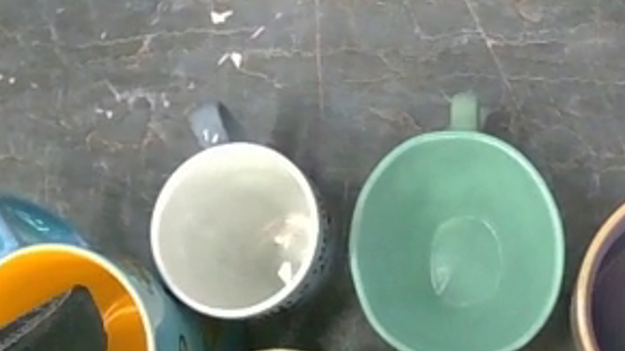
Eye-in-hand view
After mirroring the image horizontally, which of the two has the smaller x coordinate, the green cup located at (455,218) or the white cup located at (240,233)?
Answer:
the green cup
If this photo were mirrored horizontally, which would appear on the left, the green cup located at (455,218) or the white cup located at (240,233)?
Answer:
the green cup
